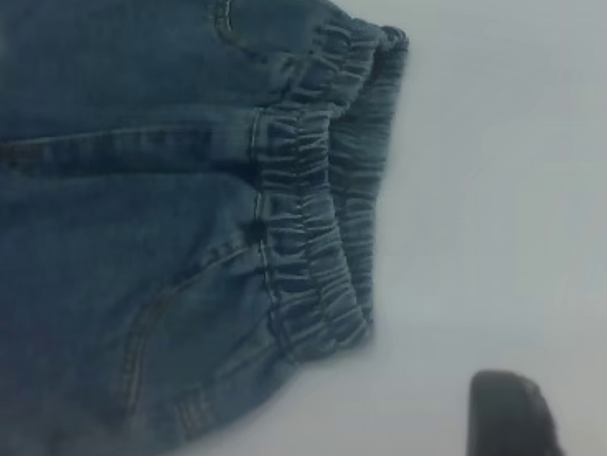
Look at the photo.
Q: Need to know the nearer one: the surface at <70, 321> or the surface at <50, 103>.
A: the surface at <70, 321>
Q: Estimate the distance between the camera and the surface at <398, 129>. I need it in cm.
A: 58.6 cm
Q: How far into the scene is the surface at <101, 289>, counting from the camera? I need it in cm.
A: 51.7 cm
